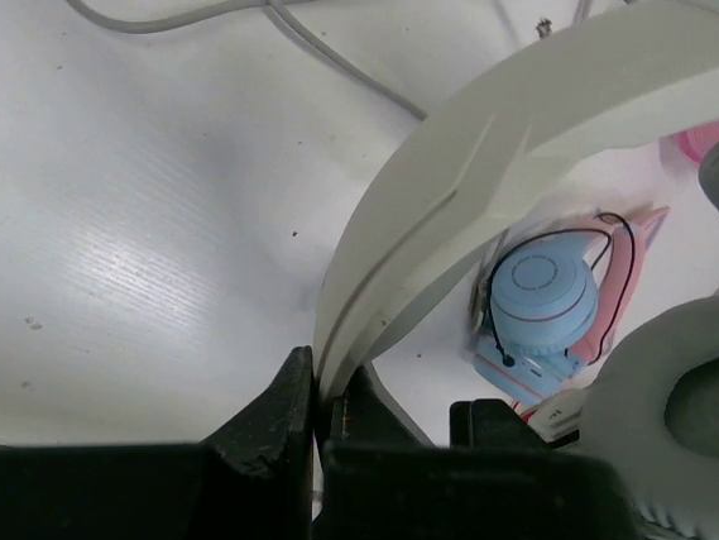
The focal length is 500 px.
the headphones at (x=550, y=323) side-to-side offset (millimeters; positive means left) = -152
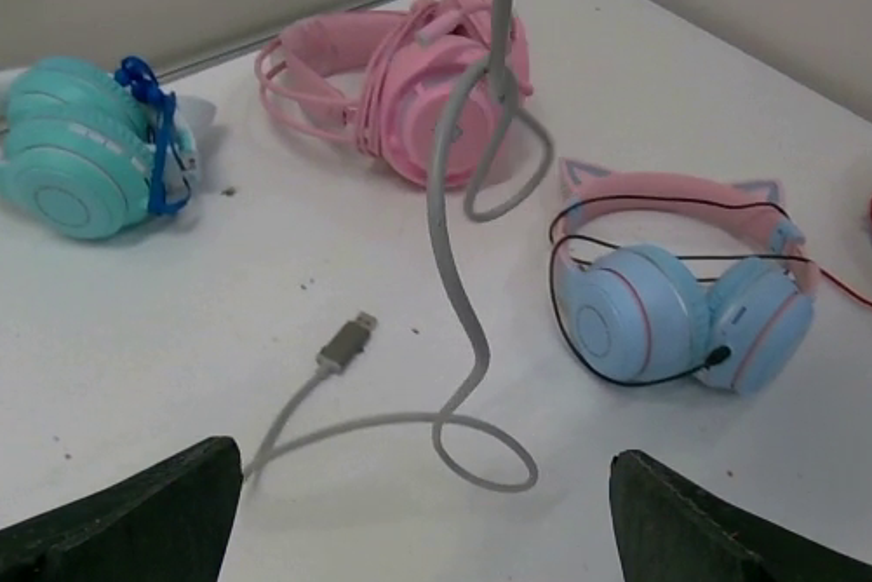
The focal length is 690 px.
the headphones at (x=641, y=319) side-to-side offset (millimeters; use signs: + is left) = -112
